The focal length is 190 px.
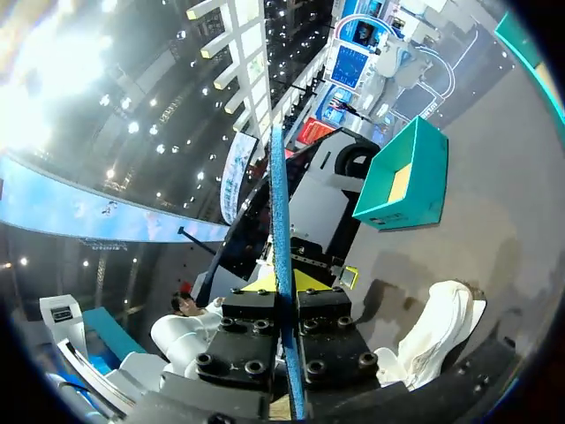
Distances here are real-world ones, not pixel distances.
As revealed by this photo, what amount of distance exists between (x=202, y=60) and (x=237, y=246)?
17.662 feet

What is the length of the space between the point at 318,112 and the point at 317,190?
5232 mm

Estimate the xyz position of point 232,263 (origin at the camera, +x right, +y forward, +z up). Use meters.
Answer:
(-0.813, 2.653, -0.910)

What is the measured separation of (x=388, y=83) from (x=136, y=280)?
10.611m

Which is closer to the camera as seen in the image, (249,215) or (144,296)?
(249,215)

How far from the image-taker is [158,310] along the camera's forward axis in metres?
5.522

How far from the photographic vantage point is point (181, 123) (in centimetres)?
458.7

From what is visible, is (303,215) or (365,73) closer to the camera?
(303,215)

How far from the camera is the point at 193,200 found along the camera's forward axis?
20.938ft

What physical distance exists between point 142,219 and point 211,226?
3021 millimetres

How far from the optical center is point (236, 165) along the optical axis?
6707 mm

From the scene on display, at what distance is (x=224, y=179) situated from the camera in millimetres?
6711

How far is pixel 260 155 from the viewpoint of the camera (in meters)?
7.013

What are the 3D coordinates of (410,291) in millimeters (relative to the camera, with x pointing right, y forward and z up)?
(313, 360, -224)

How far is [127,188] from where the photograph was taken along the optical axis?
12.586 ft

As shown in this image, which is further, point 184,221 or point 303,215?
point 184,221

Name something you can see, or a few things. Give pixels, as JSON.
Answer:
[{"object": "insole", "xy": [280, 203]}]

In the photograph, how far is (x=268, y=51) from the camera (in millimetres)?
5231
